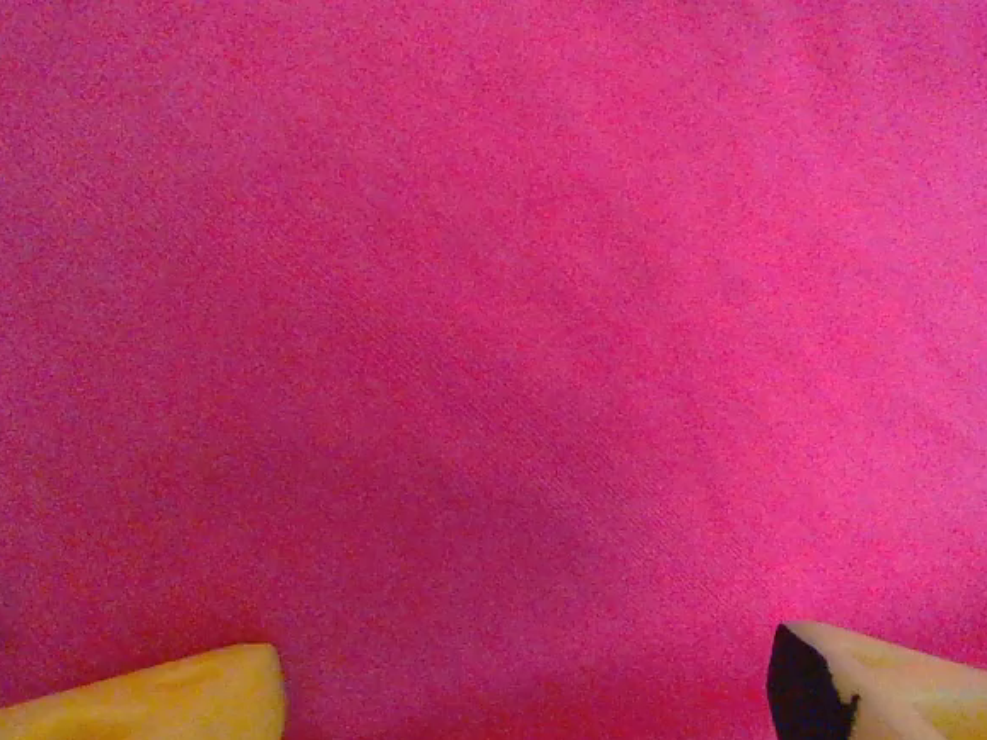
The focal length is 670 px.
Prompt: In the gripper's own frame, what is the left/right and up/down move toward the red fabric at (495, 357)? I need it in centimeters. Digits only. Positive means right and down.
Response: (-0.5, -3.5)

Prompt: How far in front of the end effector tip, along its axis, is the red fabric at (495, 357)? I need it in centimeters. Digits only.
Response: 2.7

